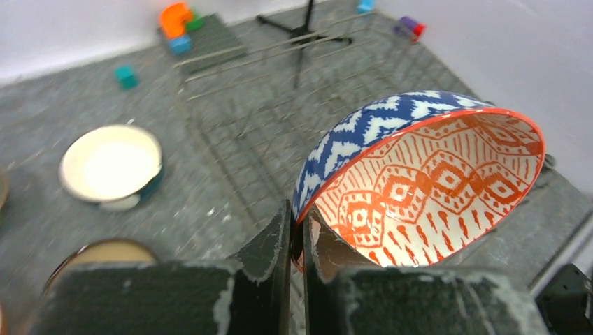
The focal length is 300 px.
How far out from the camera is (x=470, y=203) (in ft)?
0.544

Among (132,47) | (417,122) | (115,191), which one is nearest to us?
(417,122)

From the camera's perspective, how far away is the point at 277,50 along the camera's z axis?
0.613 meters

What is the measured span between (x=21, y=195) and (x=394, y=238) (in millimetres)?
474

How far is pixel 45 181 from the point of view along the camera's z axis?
0.408 metres

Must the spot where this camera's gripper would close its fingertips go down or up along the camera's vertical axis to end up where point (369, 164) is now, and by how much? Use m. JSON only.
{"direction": "up", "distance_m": 0.021}

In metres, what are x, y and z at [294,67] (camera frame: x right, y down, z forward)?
(-0.014, -0.201, 0.600)

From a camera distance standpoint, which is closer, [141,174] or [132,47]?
[141,174]

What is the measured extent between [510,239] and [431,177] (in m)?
0.431

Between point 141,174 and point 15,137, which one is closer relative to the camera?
point 141,174

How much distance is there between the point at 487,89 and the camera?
0.661 metres

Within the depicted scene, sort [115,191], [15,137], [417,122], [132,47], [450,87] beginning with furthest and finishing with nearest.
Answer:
[450,87]
[132,47]
[15,137]
[115,191]
[417,122]

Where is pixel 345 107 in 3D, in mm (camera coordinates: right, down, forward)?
(84, -116, 570)

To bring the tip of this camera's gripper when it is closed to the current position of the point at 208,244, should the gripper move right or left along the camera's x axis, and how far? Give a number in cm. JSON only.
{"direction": "left", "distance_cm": 12.3}

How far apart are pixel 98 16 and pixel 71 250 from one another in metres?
0.381

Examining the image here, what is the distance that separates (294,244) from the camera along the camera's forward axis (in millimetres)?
103

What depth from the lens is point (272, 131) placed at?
20.22 inches

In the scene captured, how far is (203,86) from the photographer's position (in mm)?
537

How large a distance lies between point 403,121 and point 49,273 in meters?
0.444

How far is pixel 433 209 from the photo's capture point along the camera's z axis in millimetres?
178

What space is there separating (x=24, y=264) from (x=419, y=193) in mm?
448

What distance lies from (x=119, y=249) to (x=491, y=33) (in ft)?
2.459

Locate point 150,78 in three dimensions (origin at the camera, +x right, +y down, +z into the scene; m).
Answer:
(-0.263, -0.157, 0.524)

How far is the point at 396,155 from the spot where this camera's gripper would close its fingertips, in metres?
0.067

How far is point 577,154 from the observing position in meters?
0.575

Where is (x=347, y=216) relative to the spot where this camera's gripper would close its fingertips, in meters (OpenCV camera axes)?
(0.030, 0.010, 0.032)

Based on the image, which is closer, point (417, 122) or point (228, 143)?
point (417, 122)
